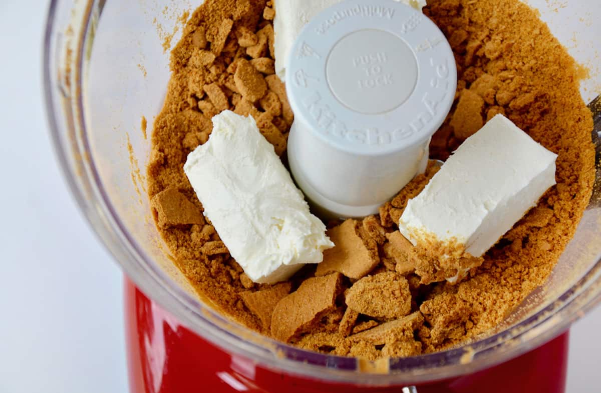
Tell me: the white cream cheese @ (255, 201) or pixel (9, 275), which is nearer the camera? white cream cheese @ (255, 201)
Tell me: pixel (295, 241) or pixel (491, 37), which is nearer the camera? pixel (295, 241)
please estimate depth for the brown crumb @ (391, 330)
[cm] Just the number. 33.1
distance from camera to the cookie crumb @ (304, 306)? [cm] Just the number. 34.1
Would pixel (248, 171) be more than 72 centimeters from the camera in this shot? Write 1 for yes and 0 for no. 0
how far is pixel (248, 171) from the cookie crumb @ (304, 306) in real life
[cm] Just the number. 5.4
